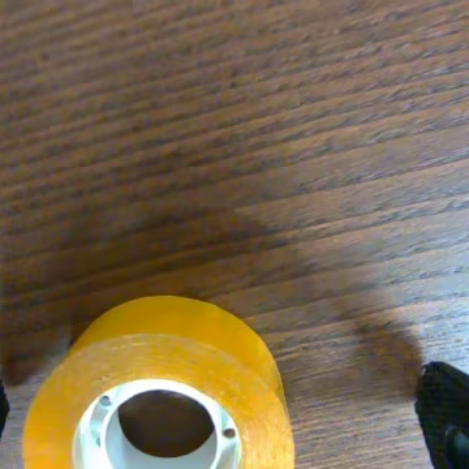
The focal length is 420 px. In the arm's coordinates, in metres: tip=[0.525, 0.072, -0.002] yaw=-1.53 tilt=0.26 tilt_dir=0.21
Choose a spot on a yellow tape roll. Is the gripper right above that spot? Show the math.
Yellow tape roll: pixel (166, 338)
Going straight down, the gripper lands at: (212, 385)
Error right in the image ~ -0.007 m
Error up in the image ~ 0.018 m
Image right, in the arm's axes = (cos(yaw), sin(yaw)) = (cos(-1.53), sin(-1.53)) = (0.041, -0.999)
Image up, in the arm's axes = (-sin(yaw), cos(yaw)) = (0.999, 0.041)
Move = error right * image right + error up * image up = -0.007 * (0.041, -0.999) + 0.018 * (0.999, 0.041) = (0.018, 0.008) m
New position = tip + move = (0.525, 0.072) + (0.018, 0.008) = (0.543, 0.080) m
Length of the move = sqrt(0.018**2 + 0.008**2) = 0.01970 m
Lined up (within 0.02 m)? 0.01970 < 0.02, so yes
